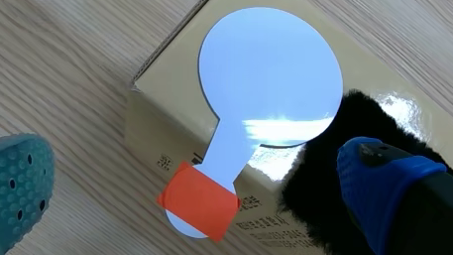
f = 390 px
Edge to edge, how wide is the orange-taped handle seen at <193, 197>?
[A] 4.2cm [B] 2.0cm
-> [B]
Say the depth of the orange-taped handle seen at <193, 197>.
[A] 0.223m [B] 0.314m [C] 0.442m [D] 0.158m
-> [D]
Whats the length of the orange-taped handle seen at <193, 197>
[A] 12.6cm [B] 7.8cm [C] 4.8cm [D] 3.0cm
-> [D]
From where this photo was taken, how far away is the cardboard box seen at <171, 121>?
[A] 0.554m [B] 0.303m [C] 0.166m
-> [C]
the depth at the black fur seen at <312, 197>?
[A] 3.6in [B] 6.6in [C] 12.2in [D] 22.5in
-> [B]
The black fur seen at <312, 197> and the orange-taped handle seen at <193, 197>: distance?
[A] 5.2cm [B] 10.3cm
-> [A]
